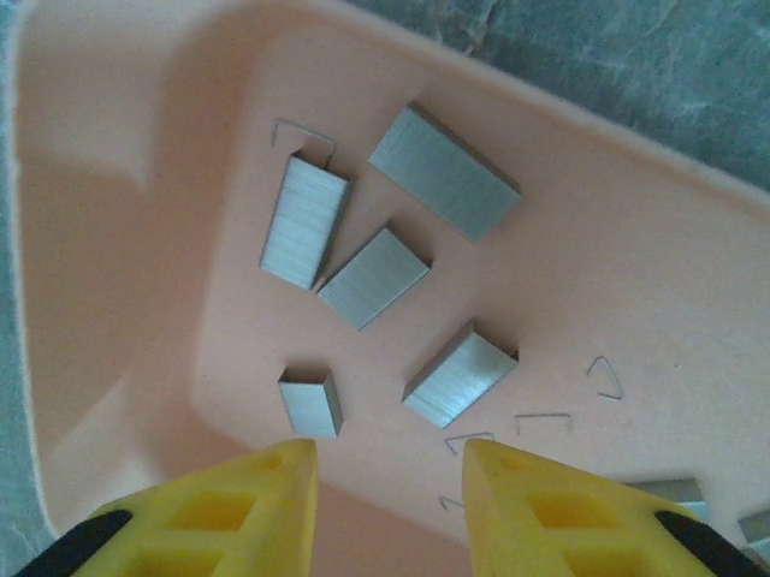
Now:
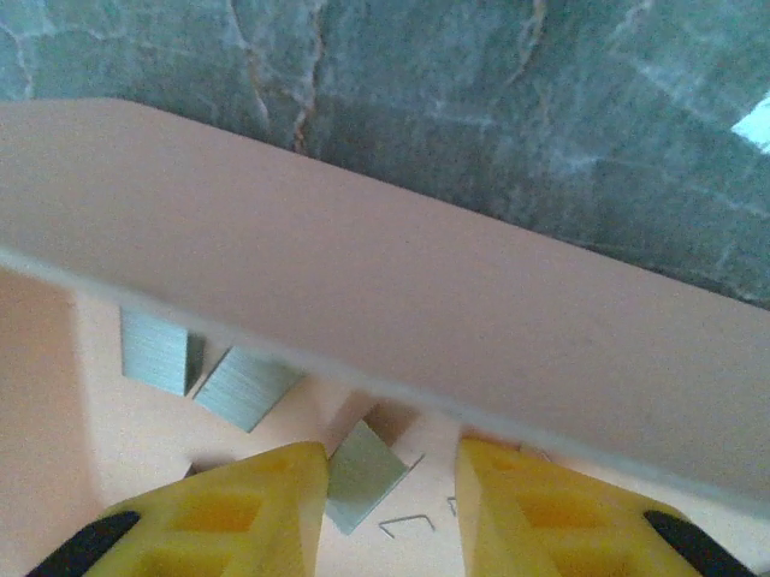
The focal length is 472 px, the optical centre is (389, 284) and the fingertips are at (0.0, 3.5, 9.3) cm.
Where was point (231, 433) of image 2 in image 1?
[339, 332]
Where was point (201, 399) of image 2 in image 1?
[324, 294]
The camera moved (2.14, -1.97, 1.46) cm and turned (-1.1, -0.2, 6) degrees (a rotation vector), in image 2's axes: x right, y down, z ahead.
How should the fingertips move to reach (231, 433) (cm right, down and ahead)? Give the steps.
Match in image 1: (339, 332)
Lens distortion: small
With the camera's turn undone = (339, 332) rotated by (1.1, 0.2, -6) degrees = (346, 328)
Shift in x = 346 - 231 = 115 px
Pixels from centre = 346 - 389 = -43 px
Depth = (focal length * move right - pixels from centre * move ahead) / shift = (472 * 2.14 - (-43) * 1.46) / 115 = (1010.08 - (-62.78)) / 115 = 1072.86 / 115 = 9.3 cm
Right of the camera = (x - centre x) * depth / focal length = (231 - 389) * 9.3 / 472 = -3.1 cm
Down from the camera = (y - centre y) * depth / focal length = (433 - 284) * 9.3 / 472 = 2.9 cm
Offset = (right, down, depth) - fingertips = (-3.1, 2.9, 9.3) - (0.0, 3.5, 9.3) = (-3.1, -0.6, 0.0) cm
Between the fingers? maybe
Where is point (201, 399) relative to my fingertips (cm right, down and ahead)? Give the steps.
Match in image 1: (324, 294)
Lens distortion: small
With the camera's turn undone = (324, 294) rotated by (1.1, 0.2, -6) degrees = (327, 292)
Shift in x = 327 - 201 = 126 px
Pixels from centre = 327 - 389 = -62 px
Depth = (focal length * move right - pixels from centre * move ahead) / shift = (472 * 2.14 - (-62) * 1.46) / 126 = (1010.08 - (-90.52)) / 126 = 1100.6 / 126 = 8.7 cm
Right of the camera = (x - centre x) * depth / focal length = (201 - 389) * 8.7 / 472 = -3.5 cm
Down from the camera = (y - centre y) * depth / focal length = (399 - 284) * 8.7 / 472 = 2.1 cm
Offset = (right, down, depth) - fingertips = (-3.5, 2.1, 8.7) - (0.0, 3.5, 9.3) = (-3.5, -1.4, -0.6) cm
Between the fingers? maybe
